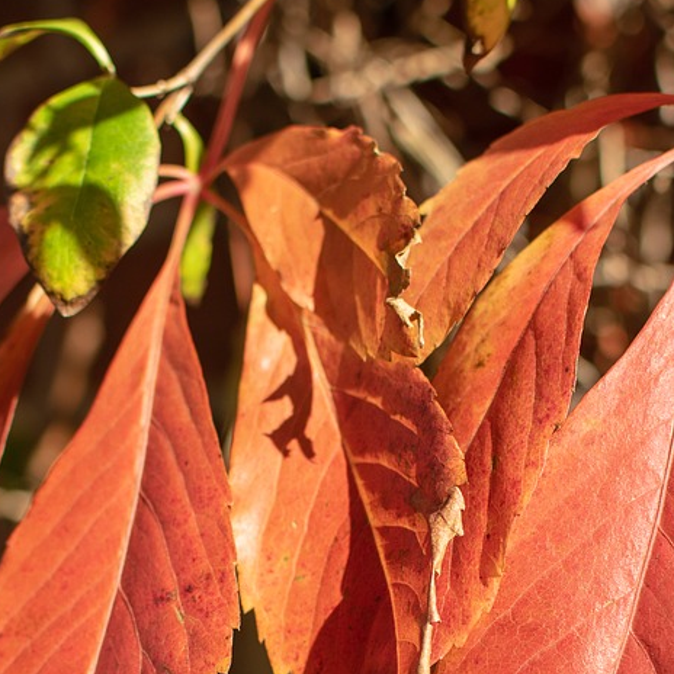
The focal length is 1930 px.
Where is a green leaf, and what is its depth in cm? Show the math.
Position in the image: (83, 185)
Endpoints: (60, 311), (105, 77)
Apparent span = √((105 − 60)² + (311 − 77)²) = 238 px
Physical span ≈ 2.8 cm
Depth = focal length × physical span ÷ apparent span = 1930 × 2.8 ÷ 238 = 22.7 cm
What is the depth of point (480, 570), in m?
0.209
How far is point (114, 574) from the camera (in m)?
0.226
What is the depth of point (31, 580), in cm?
22.9
